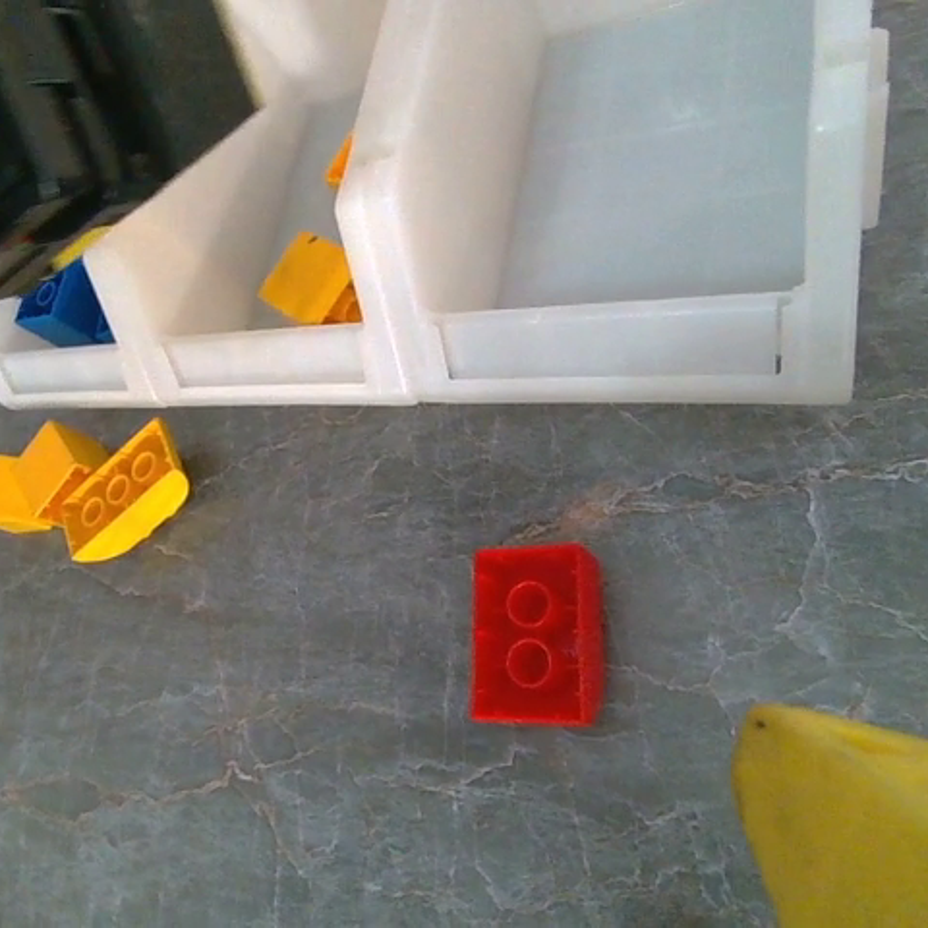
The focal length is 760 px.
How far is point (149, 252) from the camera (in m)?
0.295
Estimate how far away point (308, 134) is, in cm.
36.6
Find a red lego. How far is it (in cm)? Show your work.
Position in the image: (540, 658)
Edges: (537, 721), (540, 547)
Apparent size = √((540 − 537)² + (721 − 547)²) = 174 px
True size ≈ 4.7 cm
Distance = focal length × true size ÷ apparent size = 760 × 4.7 ÷ 174 = 20.5 cm
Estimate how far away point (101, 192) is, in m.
0.167
